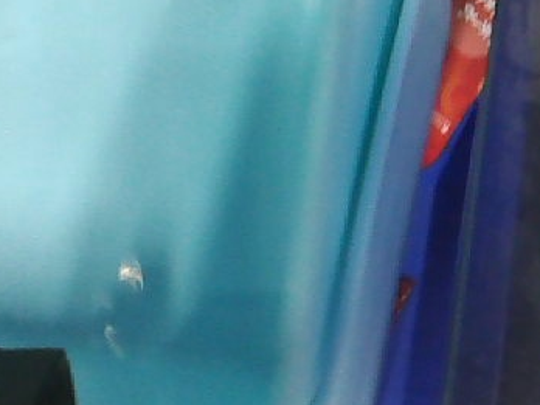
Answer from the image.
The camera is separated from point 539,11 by 0.303 m.
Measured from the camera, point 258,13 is 0.277 m away.
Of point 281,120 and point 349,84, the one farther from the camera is point 281,120.
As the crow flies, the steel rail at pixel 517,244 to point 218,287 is 0.102 m.
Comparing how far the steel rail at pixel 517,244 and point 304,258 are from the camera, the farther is the steel rail at pixel 517,244.
